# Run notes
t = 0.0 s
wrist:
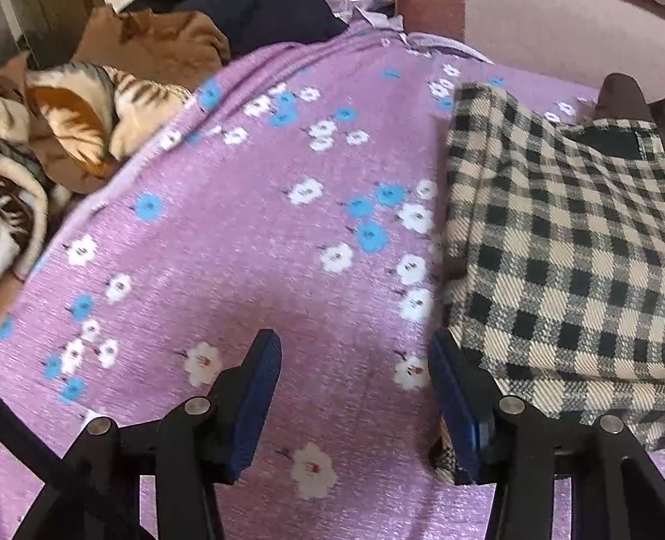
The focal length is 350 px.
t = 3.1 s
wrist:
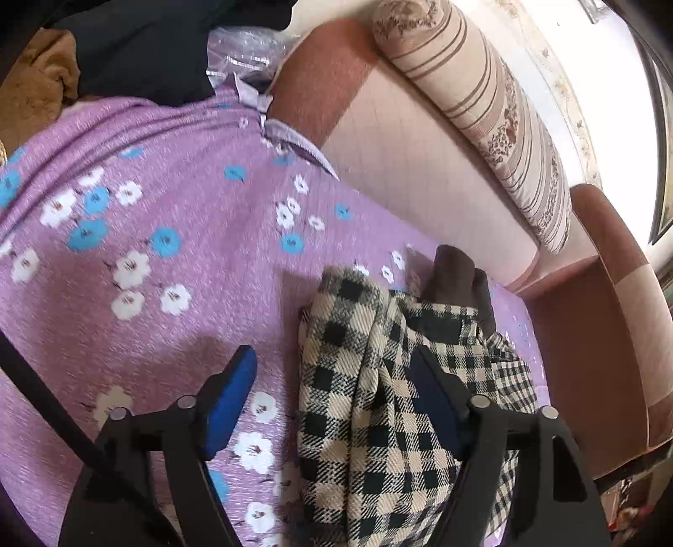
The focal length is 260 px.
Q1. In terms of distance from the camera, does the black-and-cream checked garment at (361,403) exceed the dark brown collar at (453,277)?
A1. No.

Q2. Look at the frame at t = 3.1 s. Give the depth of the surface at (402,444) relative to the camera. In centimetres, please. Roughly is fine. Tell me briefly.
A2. Around 14 centimetres.

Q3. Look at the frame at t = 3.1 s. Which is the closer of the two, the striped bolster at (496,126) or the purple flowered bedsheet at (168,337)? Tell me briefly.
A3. The purple flowered bedsheet is closer.

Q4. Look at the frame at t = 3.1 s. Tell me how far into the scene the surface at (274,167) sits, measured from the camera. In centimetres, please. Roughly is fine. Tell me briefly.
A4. It's 25 centimetres away.

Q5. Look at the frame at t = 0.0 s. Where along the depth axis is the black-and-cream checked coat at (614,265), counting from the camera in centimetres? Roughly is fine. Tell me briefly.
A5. Roughly 15 centimetres.

